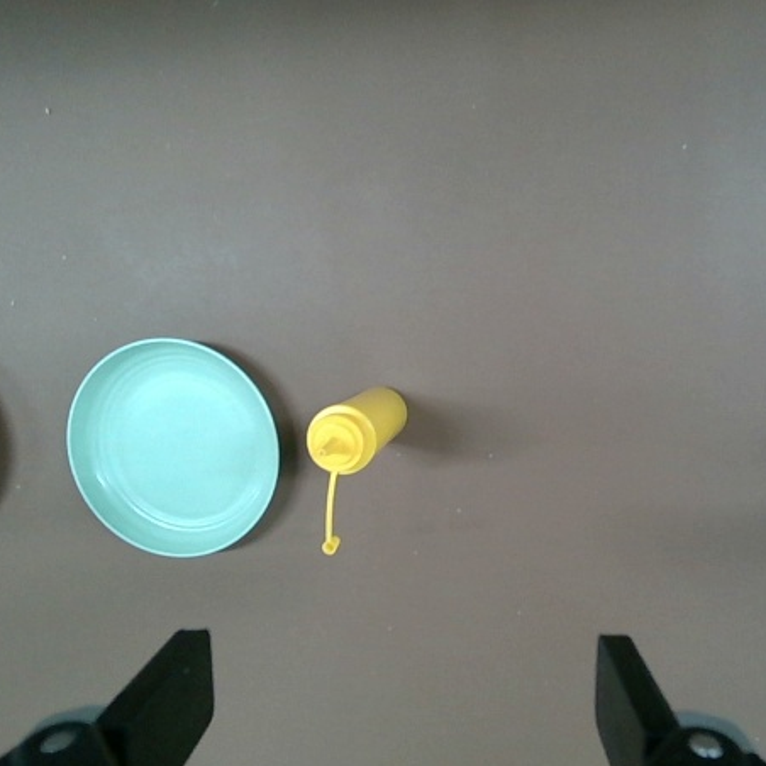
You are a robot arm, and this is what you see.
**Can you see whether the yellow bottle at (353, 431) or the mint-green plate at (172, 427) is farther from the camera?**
The mint-green plate

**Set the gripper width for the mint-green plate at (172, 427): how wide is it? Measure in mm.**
196 mm

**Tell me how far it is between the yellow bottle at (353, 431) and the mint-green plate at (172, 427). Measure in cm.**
25.0 cm

